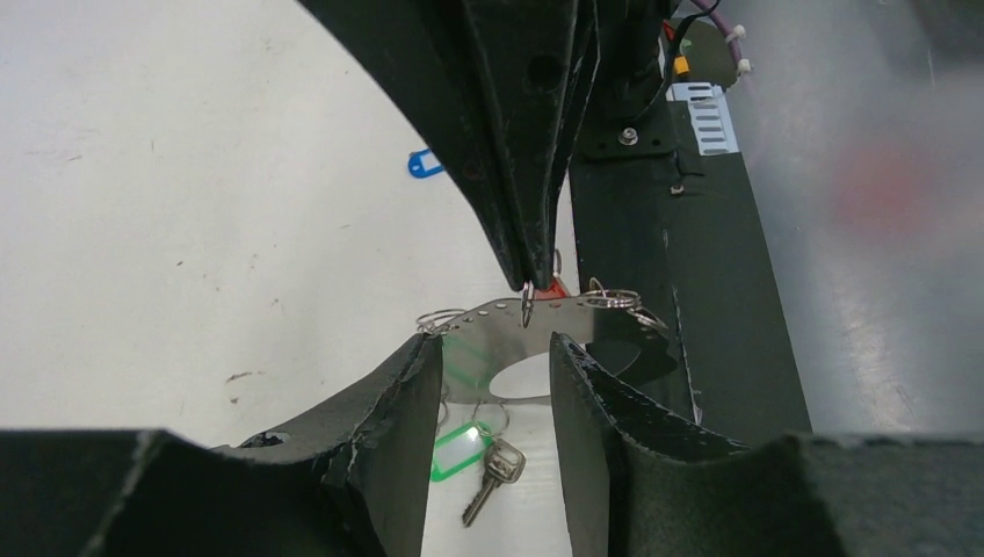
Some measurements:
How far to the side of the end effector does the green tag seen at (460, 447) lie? 22 mm left
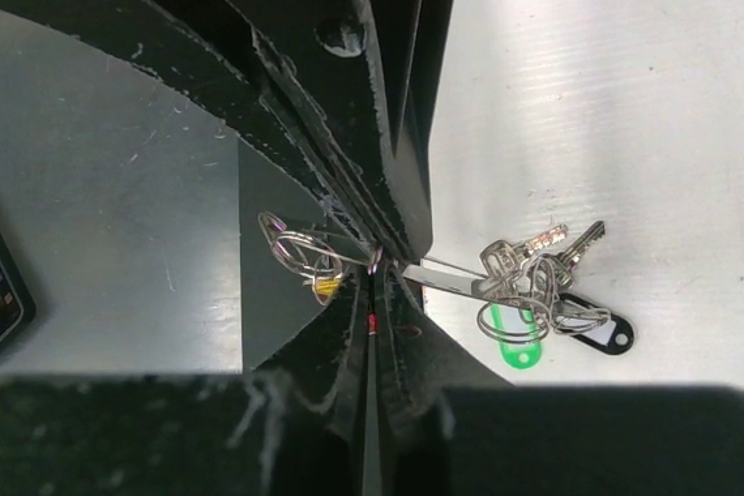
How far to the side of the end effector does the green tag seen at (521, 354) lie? 84 mm right
